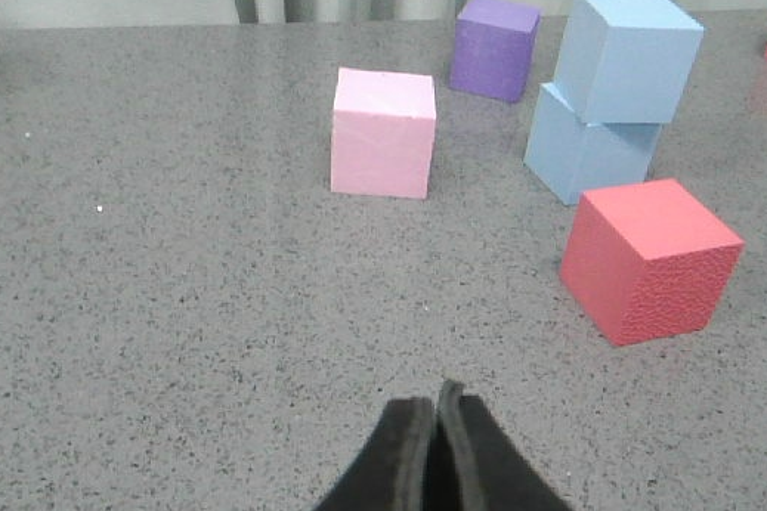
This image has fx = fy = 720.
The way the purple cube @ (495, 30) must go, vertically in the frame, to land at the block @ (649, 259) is down.
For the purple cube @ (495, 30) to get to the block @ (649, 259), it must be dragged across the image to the right.
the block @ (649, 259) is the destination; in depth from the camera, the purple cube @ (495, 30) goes closer
